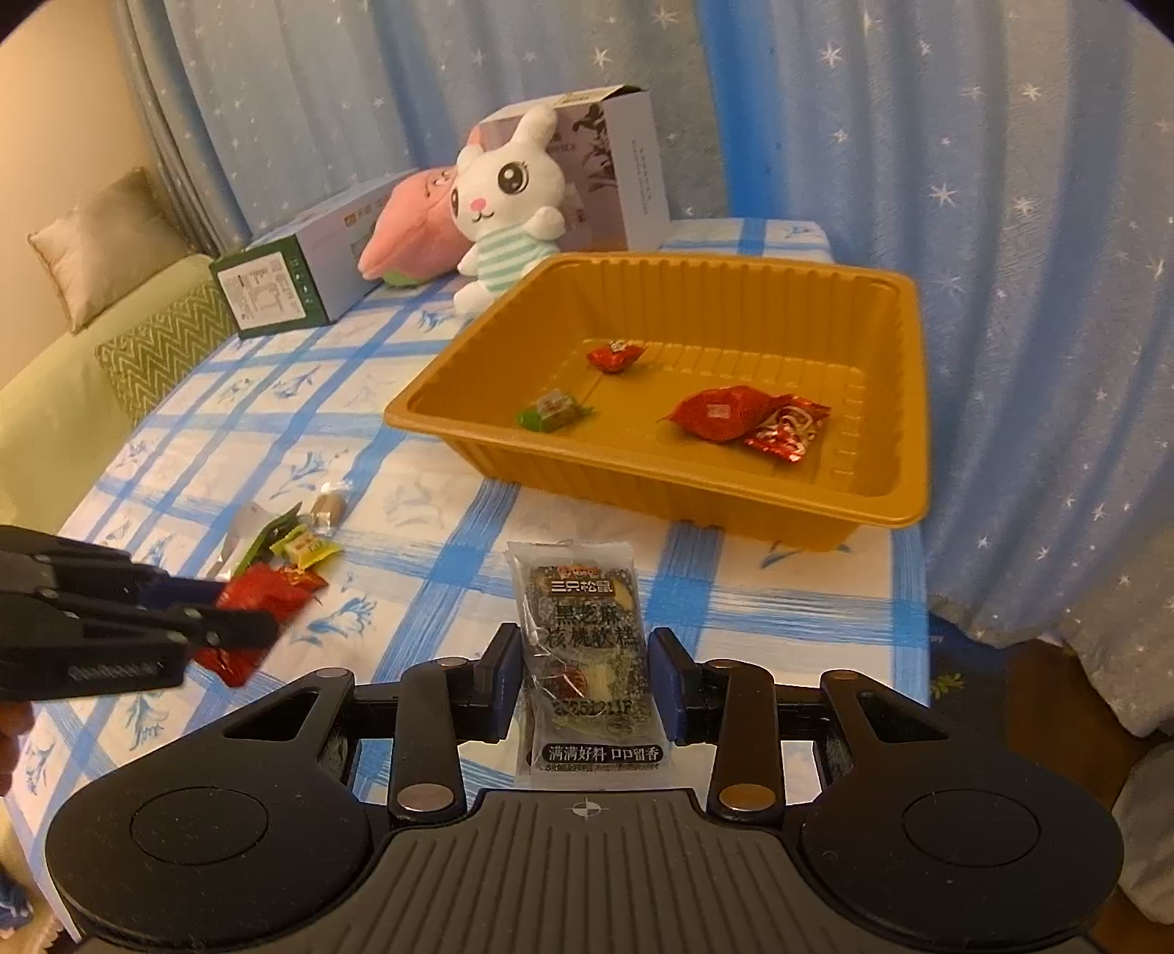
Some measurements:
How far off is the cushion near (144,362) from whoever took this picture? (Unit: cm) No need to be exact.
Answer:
101 centimeters.
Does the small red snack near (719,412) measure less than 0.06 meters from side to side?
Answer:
Yep.
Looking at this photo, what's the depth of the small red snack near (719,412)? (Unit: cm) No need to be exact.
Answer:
30 centimeters.
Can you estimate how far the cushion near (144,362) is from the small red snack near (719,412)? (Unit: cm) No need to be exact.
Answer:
141 centimeters.
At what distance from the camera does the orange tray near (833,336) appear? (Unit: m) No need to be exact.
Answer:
0.33 meters.
